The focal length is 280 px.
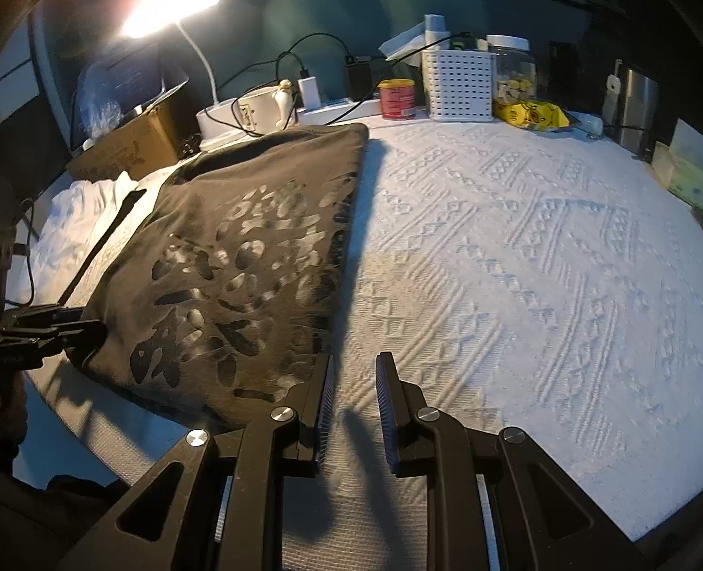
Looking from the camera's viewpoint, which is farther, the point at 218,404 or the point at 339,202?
the point at 339,202

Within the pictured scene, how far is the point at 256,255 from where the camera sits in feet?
0.61

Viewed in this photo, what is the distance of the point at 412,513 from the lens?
87 mm

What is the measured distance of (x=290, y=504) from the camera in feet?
0.32

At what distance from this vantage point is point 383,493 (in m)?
0.10

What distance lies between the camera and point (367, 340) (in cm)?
14.7

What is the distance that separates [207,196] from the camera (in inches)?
10.28

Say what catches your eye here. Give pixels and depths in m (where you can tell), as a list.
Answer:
- steel container (633, 106)
- yellow packet (529, 113): 0.282 m
- white textured cover (518, 262): 0.161 m
- white perforated basket (463, 83): 0.297 m
- white garment (78, 207)
- red can (396, 99): 0.349 m

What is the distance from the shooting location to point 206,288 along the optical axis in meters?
0.16

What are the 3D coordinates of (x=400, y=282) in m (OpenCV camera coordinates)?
(0.029, -0.002, 0.168)

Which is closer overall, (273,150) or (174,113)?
(273,150)

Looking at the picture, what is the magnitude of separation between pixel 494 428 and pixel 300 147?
31.2 cm

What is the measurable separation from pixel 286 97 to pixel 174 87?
8.97 inches

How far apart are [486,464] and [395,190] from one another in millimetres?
220

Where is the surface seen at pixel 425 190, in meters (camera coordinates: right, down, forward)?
(0.064, -0.083, 0.230)

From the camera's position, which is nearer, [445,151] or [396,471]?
[396,471]

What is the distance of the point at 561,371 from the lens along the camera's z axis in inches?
4.37

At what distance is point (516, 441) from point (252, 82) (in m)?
0.62
